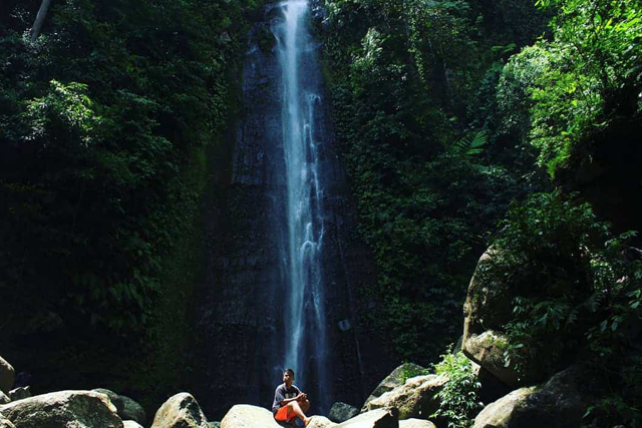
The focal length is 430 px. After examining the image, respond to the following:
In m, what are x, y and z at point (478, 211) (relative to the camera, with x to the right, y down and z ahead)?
(5.06, -0.06, 13.84)

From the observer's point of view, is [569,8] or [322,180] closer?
[569,8]

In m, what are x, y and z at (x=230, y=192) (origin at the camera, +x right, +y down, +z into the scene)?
(-3.17, -0.74, 15.11)

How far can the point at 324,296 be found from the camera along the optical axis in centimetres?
1355

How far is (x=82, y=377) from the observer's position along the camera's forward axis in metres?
10.2

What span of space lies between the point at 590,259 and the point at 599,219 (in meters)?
1.79

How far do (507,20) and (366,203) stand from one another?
11.7m

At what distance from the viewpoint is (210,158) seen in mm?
15516

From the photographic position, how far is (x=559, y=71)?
8250 mm

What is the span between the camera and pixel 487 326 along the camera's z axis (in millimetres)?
5859

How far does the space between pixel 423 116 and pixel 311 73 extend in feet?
21.7

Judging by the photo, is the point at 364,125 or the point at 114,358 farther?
the point at 364,125

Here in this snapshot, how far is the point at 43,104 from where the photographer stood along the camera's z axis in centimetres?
911

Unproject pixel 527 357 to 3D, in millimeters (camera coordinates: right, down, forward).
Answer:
(2376, 1653, 4984)

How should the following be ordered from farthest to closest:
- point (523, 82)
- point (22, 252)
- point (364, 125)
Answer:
point (364, 125) → point (523, 82) → point (22, 252)

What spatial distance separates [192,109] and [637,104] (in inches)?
464

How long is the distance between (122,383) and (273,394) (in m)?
3.75

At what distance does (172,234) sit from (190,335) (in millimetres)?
2959

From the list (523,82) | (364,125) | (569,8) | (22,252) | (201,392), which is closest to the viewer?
(569,8)

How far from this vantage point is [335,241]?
1462 centimetres

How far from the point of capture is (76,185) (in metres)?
10.1

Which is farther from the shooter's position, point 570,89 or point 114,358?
point 114,358

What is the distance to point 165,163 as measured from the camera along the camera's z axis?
490 inches
